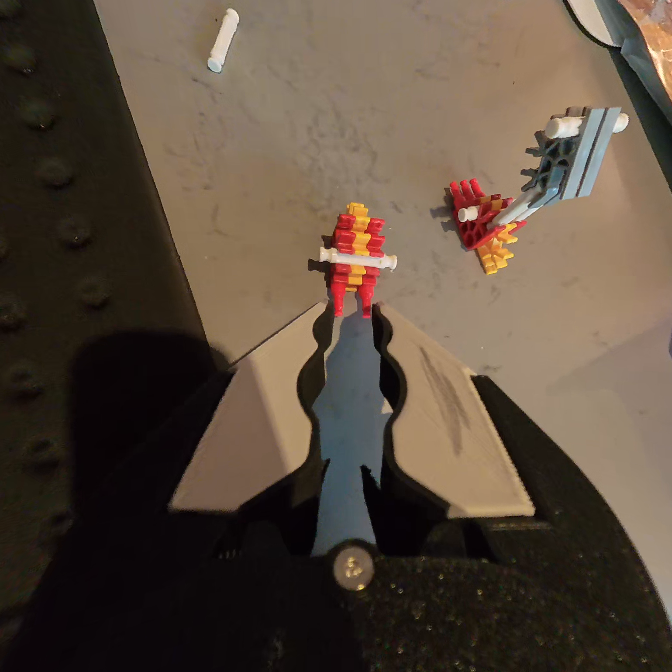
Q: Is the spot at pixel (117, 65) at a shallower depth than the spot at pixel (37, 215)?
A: Nope
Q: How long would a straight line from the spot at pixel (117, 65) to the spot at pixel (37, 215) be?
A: 8.8 centimeters
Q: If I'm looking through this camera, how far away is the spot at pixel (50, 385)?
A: 11.1 centimeters
